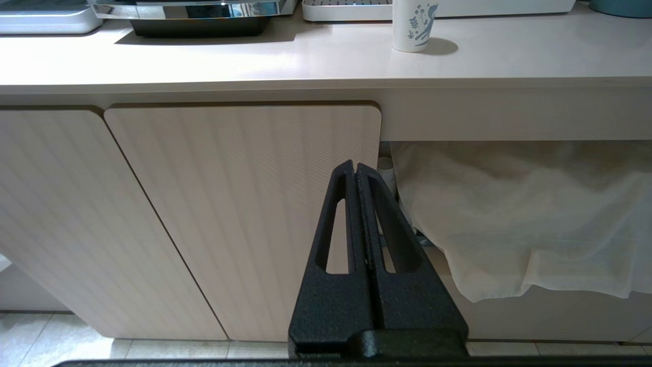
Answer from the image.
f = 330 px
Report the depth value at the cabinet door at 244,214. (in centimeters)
61.0

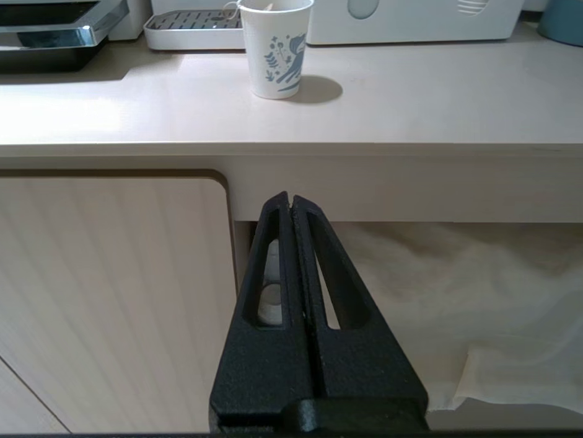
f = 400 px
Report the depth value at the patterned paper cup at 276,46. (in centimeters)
38.8

